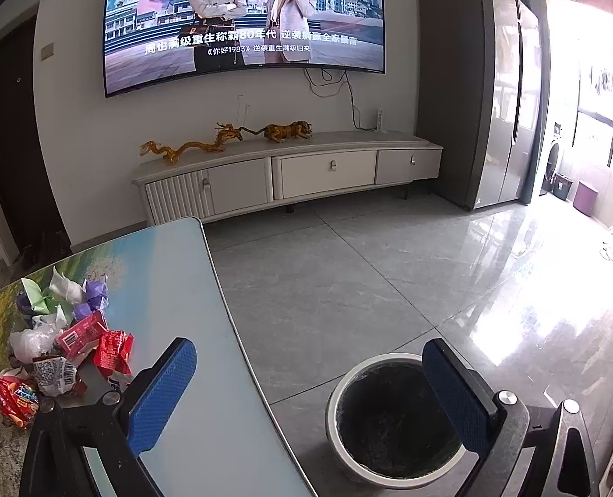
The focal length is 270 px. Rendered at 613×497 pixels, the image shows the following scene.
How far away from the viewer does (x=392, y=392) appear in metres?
0.471

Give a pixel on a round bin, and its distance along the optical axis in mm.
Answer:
(397, 419), 488 mm

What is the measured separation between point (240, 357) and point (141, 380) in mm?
174

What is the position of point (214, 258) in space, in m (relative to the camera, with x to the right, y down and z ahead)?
(-0.414, 0.043, 1.167)

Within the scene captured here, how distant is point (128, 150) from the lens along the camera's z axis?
1089 mm

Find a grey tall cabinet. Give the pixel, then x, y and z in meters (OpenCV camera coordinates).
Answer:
(476, 91), at (1.038, -0.991, 1.205)

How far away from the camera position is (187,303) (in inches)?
11.55

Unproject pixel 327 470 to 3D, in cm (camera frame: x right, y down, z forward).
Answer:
(4.7, 50.5, 45.9)

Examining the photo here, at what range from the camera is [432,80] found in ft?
4.851

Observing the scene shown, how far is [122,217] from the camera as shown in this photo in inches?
49.35

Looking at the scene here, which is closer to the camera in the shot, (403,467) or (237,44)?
(403,467)

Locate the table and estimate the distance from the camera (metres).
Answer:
(192, 310), 0.285 metres

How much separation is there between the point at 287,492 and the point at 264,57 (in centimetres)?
150.6

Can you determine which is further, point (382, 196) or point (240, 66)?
point (382, 196)

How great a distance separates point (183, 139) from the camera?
1201 mm

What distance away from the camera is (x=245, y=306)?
3.016 ft

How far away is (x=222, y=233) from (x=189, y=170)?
408 millimetres

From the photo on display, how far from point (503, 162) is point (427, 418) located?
184.4cm

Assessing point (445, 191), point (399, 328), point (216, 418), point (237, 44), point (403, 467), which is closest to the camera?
point (216, 418)

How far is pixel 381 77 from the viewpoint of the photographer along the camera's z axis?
58.21 inches
